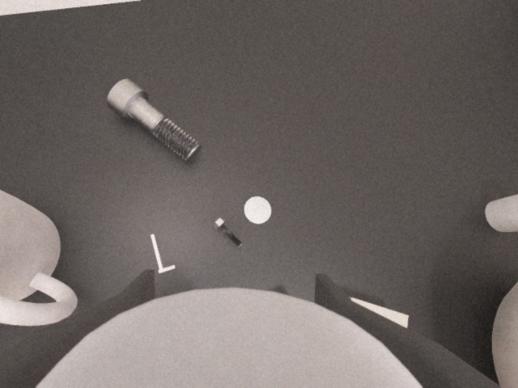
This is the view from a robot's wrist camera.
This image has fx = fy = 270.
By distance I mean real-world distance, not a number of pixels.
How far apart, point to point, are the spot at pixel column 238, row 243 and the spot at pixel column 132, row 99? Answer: 149 mm
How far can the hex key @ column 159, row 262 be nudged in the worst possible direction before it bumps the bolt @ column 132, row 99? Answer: 66 mm
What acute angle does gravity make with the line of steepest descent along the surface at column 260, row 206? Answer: 90 deg
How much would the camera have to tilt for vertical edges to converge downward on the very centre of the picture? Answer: 20 deg
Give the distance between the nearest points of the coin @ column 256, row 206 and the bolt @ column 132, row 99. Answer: 61 mm
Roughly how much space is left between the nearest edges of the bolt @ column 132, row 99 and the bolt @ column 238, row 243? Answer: 55 mm
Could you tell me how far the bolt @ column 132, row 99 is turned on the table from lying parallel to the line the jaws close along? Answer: 37 deg
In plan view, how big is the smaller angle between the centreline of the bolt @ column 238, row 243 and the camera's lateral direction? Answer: 44 deg
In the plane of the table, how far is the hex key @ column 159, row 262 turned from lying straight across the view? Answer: 71 deg
